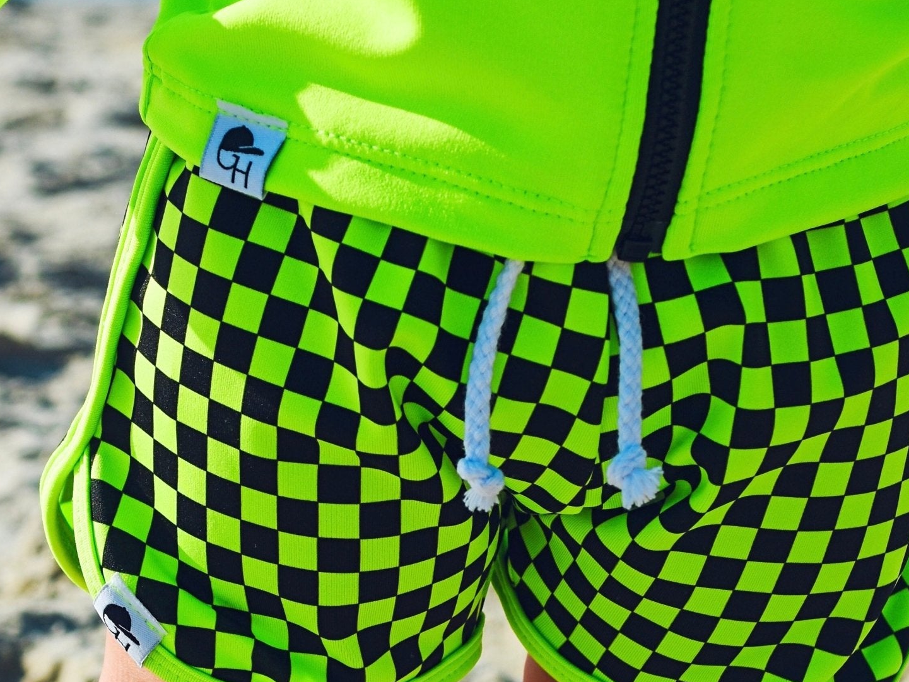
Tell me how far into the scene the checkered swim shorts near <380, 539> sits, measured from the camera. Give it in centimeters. 61.2
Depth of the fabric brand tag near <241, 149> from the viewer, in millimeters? 592
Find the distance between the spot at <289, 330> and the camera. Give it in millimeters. 596
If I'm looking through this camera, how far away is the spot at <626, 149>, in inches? 22.6
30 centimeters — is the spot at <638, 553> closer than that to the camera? no
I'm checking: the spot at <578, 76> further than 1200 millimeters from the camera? no
